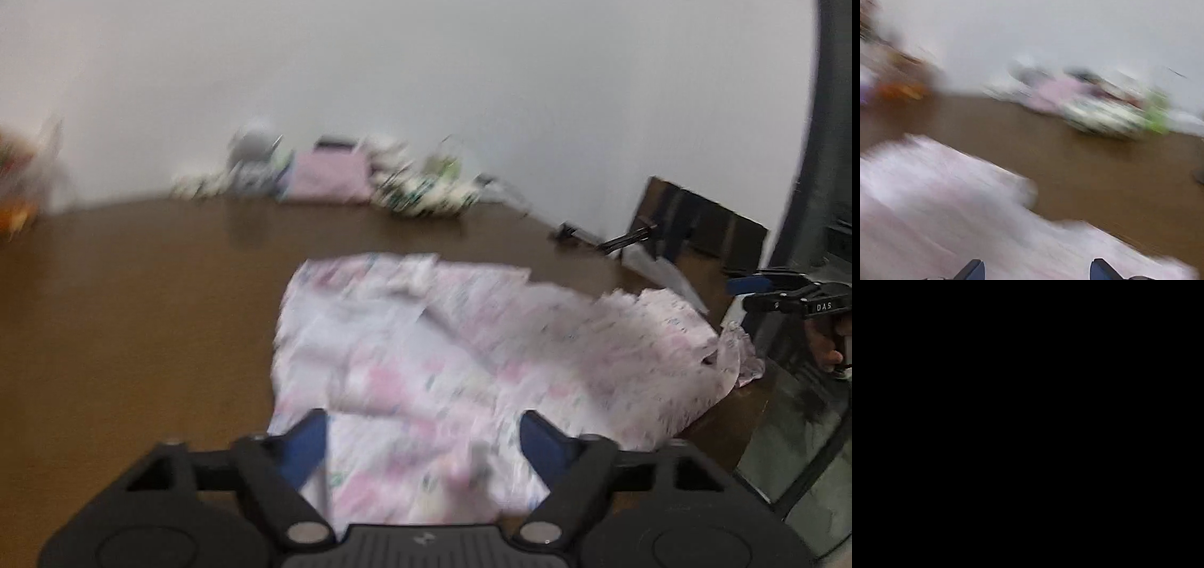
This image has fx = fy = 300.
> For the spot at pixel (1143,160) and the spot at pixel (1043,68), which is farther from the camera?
The spot at pixel (1043,68)
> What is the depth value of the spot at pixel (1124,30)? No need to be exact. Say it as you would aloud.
Five hundred ninety millimetres
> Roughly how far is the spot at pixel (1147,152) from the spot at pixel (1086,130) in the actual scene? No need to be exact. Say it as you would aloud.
One hundred seventeen millimetres
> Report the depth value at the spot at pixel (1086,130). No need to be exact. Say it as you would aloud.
Five hundred eighteen millimetres
